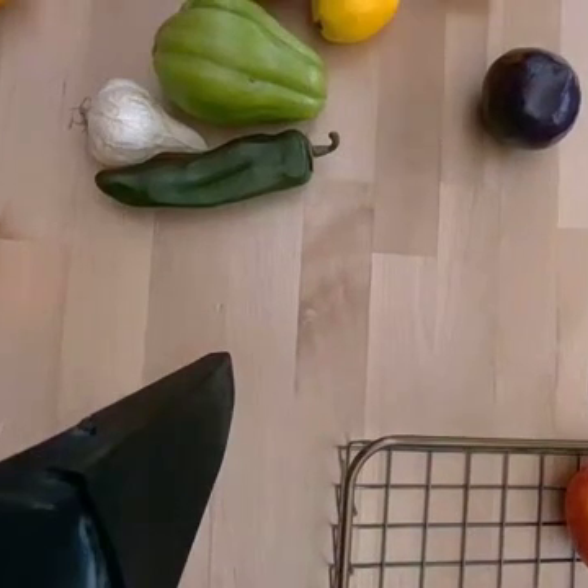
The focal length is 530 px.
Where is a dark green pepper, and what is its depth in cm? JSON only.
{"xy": [211, 173], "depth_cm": 31.3}
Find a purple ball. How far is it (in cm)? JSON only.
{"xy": [530, 95], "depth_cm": 34.7}
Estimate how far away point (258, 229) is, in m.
0.347
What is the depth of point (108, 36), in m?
0.333
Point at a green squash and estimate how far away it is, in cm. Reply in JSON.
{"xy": [237, 62], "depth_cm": 30.3}
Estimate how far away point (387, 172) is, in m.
0.370
